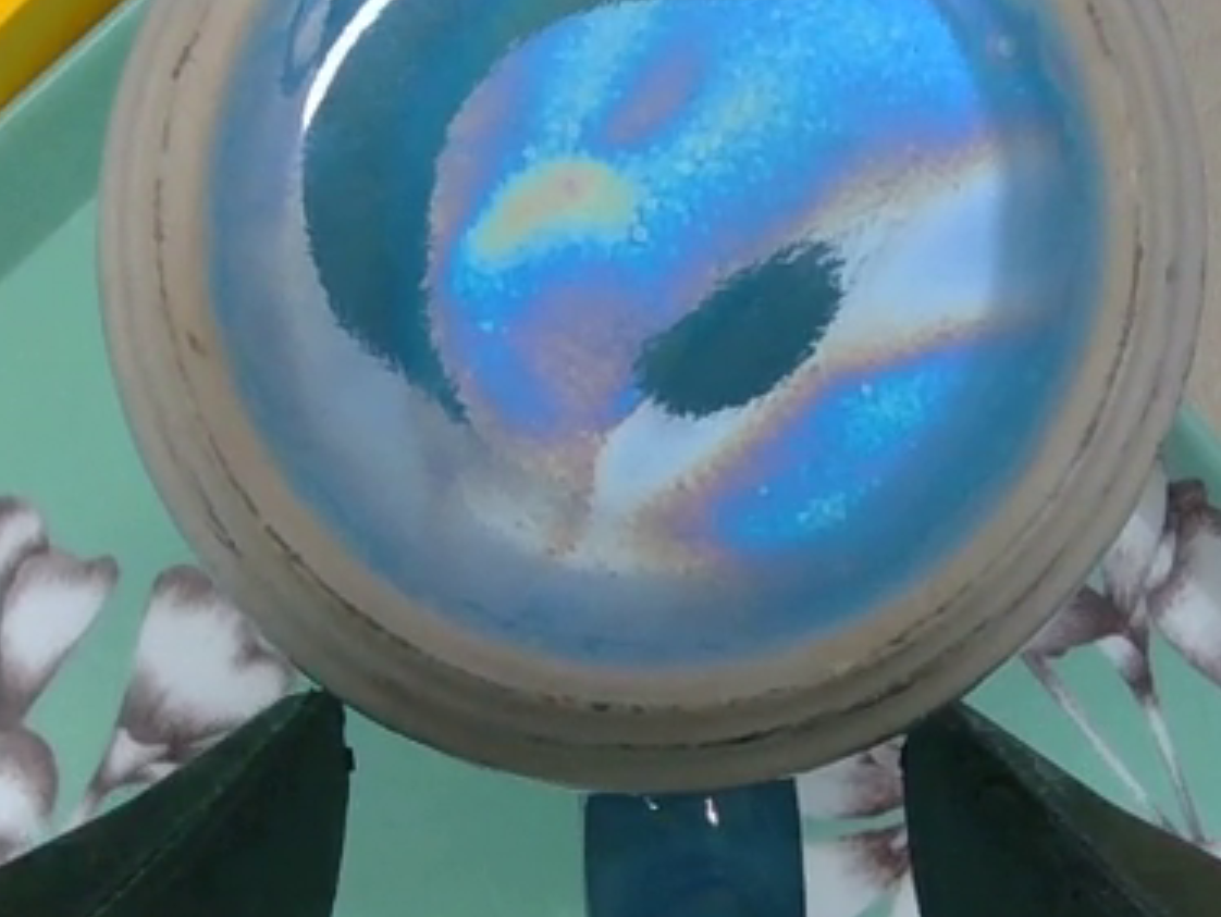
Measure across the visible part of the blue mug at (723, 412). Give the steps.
Real size ~ 7.9 cm
Endpoints: (129, 68), (1056, 605)
Size in the image = sqrt((1056 - 129)**2 + (605 - 68)**2) = 1071 px
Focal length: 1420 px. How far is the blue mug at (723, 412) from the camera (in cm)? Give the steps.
Distance from the camera = focal length * real size / size in the image = 1420 * 7.9 / 1071 = 10.5 cm
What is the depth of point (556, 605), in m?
0.104
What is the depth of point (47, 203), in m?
0.214
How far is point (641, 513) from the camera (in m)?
0.101
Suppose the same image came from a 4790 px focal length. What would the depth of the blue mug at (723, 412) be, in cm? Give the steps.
Distance from the camera = focal length * real size / size in the image = 4790 * 7.9 / 1071 = 35.3 cm
